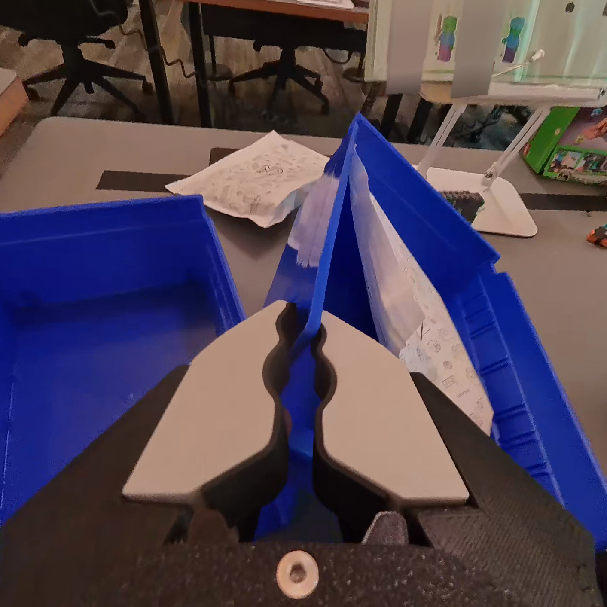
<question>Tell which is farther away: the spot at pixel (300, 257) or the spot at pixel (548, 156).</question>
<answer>spot at pixel (548, 156)</answer>
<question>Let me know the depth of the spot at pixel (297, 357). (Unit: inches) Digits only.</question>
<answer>5.0</answer>
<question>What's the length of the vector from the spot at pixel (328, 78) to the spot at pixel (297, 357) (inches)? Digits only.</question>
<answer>125.5</answer>
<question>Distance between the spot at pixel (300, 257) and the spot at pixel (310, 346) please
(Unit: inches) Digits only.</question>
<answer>2.8</answer>
